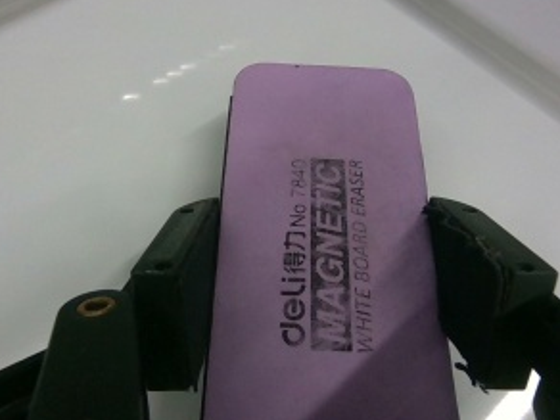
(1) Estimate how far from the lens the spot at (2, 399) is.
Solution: 6.1 cm.
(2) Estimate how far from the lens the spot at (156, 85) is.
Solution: 15.2 cm.
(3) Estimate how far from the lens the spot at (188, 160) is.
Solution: 13.9 cm.
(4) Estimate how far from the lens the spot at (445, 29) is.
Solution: 17.2 cm.
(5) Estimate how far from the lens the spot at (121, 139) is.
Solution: 14.1 cm.
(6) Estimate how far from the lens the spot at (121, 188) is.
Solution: 13.3 cm.
